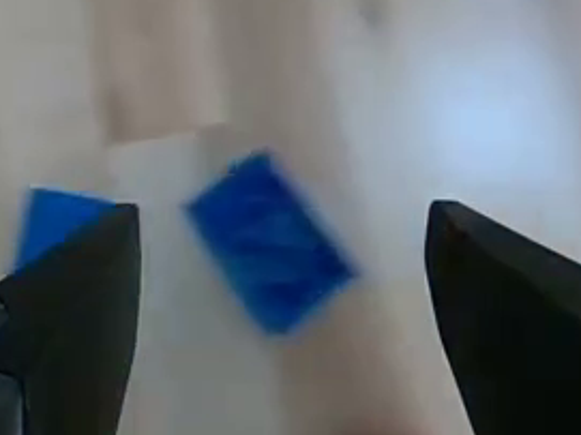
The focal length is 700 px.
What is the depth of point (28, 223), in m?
0.23
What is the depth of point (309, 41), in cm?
24.2
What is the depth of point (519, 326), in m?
0.08
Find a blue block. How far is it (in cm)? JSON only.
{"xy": [266, 238], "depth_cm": 21.0}
